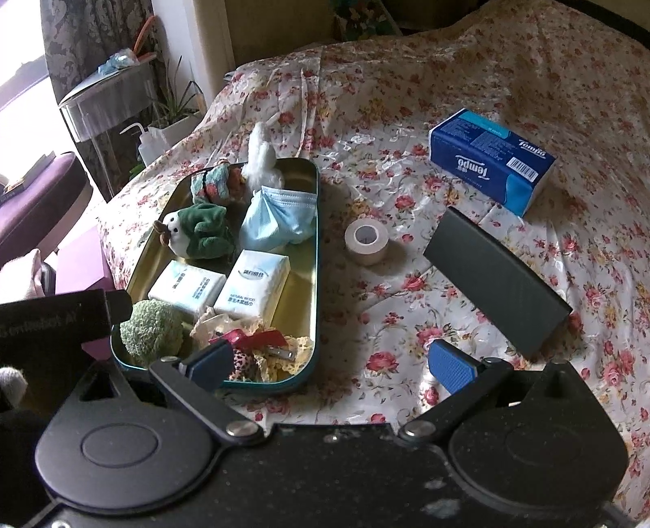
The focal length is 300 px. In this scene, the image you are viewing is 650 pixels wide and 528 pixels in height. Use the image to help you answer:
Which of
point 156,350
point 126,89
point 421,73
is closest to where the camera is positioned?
point 156,350

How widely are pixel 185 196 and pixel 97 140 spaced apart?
0.599 m

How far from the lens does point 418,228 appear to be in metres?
0.349

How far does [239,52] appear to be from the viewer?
540mm

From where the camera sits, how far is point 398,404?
0.226m

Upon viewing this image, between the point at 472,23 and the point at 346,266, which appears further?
the point at 472,23

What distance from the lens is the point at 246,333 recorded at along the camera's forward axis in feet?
0.801

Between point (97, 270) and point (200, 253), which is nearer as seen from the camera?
point (200, 253)

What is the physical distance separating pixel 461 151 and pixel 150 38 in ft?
3.425

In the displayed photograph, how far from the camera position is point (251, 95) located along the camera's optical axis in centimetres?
45.5

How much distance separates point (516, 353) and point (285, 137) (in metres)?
0.442

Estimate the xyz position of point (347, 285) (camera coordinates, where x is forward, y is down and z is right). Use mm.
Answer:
(315, 23, 23)

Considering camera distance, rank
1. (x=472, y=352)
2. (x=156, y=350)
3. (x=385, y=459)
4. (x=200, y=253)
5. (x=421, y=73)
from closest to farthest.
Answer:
(x=385, y=459) < (x=156, y=350) < (x=472, y=352) < (x=200, y=253) < (x=421, y=73)

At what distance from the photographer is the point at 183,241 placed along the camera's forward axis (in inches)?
11.90

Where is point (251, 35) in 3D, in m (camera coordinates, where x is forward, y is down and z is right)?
(0.531, -0.519, -0.171)

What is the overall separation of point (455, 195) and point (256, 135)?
0.270 meters

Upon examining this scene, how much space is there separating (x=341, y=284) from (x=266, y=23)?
64.2cm

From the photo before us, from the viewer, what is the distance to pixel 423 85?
51.6cm

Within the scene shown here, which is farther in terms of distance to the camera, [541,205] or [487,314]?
[541,205]

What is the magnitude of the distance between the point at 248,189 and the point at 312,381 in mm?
240

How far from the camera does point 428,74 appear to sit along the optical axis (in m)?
0.520

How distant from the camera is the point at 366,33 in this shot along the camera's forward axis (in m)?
0.733

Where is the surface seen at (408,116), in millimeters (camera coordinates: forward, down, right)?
(479, -262, 147)
